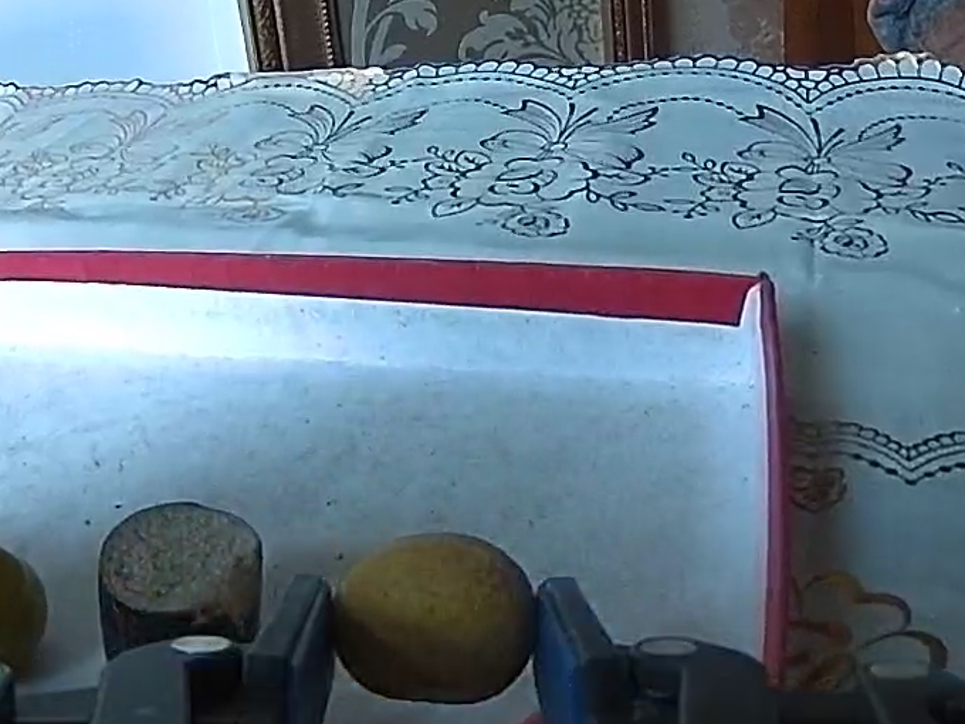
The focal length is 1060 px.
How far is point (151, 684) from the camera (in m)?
0.09
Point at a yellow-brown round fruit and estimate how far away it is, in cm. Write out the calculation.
Position in the image: (433, 618)
Endpoints: (434, 534), (434, 700)
Span in the image = 700 - 534 = 166 px
Real span ≈ 2.2 cm
Depth = focal length · real span / span in the image = 1060 · 2.2 / 166 = 14.0 cm
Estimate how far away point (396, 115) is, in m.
0.54
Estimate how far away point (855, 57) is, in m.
1.07
